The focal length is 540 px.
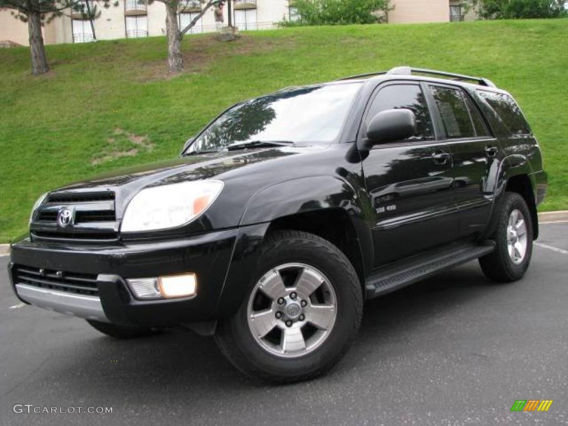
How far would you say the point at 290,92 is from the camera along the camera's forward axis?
4172 millimetres

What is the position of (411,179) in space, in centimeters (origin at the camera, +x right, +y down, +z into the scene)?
(85, -22, 360)

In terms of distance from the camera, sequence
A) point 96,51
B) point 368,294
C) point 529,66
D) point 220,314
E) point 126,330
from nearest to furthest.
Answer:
1. point 220,314
2. point 368,294
3. point 126,330
4. point 529,66
5. point 96,51

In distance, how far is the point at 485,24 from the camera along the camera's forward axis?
25031 mm

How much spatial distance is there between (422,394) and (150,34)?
169 feet

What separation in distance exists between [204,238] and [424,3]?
48.1m

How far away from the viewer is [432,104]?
4164 millimetres

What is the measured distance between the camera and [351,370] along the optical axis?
306cm

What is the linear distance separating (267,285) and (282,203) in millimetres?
432

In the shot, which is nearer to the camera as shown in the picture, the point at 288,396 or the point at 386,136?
the point at 288,396

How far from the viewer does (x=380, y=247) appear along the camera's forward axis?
334 centimetres

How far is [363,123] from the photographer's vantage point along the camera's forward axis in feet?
11.4

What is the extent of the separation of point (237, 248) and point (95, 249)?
0.69m

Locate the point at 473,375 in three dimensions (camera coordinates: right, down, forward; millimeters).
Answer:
(1031, 880, 2924)

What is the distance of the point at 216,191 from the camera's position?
104 inches

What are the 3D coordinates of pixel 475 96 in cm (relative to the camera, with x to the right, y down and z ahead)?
(168, -102, 472)

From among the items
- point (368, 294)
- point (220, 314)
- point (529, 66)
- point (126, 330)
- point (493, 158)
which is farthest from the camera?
point (529, 66)

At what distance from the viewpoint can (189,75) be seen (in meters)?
19.7

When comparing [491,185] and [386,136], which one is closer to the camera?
[386,136]

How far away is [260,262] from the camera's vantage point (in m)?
2.71

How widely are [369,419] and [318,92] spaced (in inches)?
92.4

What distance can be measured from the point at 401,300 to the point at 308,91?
6.24 feet

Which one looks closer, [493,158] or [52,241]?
[52,241]
